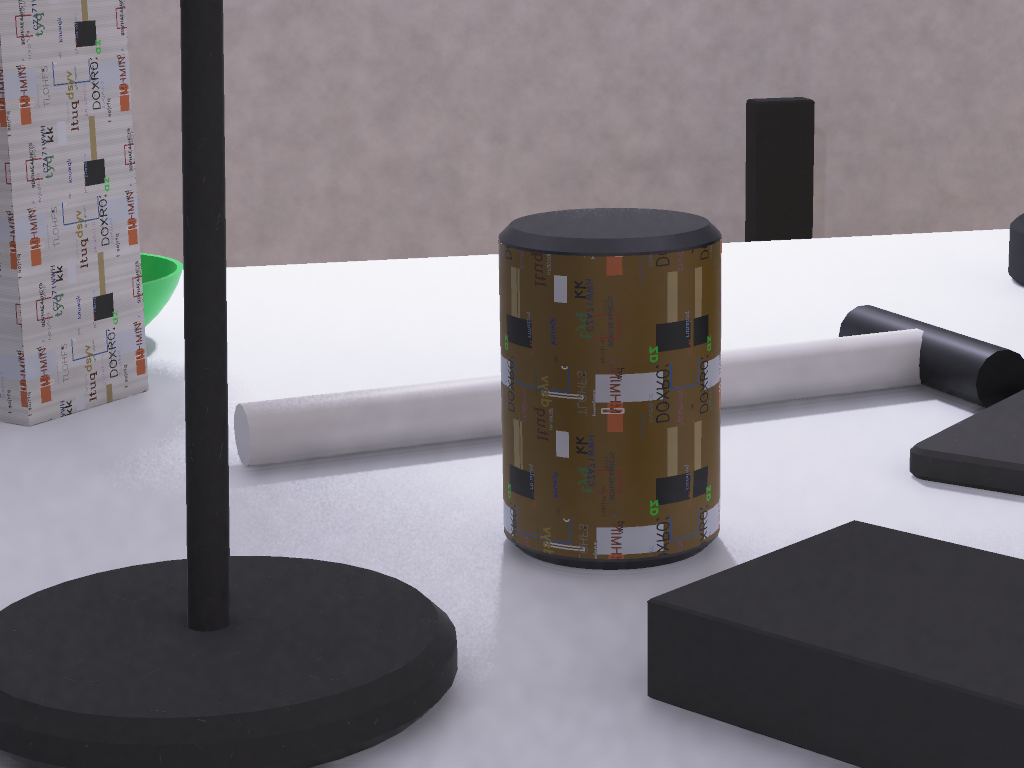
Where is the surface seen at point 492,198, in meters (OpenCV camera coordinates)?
(-0.039, -0.367, 4.050)

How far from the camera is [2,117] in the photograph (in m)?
0.841

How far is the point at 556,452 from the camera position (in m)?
0.665

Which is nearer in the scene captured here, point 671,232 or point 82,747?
point 82,747

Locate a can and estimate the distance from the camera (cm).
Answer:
(611, 385), 65.4 cm

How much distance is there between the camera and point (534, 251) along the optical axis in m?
0.654

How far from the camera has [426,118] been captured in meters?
4.004

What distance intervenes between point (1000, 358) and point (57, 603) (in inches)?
17.23

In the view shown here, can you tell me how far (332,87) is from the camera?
397.7 centimetres

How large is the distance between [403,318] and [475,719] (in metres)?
0.549

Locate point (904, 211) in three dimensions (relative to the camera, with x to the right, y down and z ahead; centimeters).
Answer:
(79.0, -34.7, 412.0)

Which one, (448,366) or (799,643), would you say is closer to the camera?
(799,643)

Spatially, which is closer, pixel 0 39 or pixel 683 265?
pixel 683 265

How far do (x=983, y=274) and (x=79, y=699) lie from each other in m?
0.772

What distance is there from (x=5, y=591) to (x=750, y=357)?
0.347m

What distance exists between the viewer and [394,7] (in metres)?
3.951

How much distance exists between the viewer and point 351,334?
104.7cm

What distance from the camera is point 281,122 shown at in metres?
3.985
